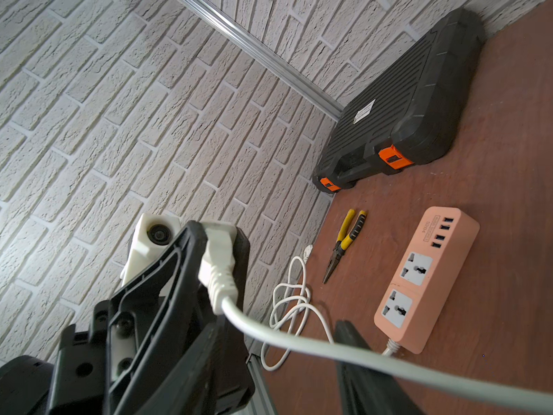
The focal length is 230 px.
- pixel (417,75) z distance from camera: 15.7 in
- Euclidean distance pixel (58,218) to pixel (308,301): 23.7 in
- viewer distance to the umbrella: no umbrella in view
